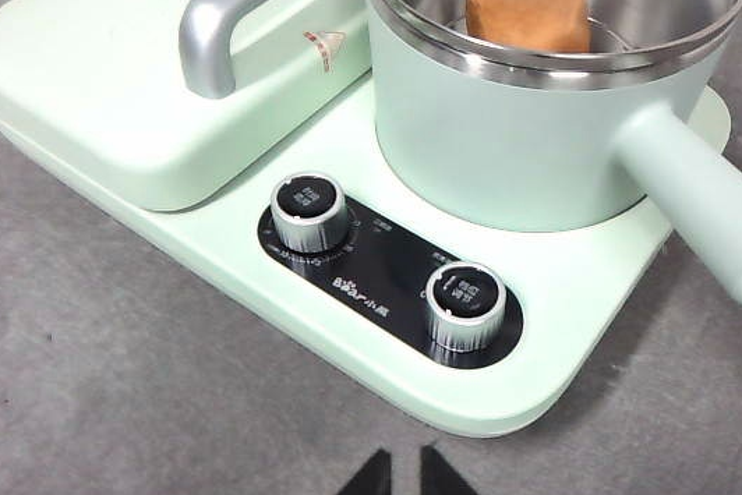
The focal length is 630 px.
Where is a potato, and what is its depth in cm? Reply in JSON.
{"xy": [527, 17], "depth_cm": 25.8}
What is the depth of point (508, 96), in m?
0.236
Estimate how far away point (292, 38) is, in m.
0.315
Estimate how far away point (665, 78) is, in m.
0.234
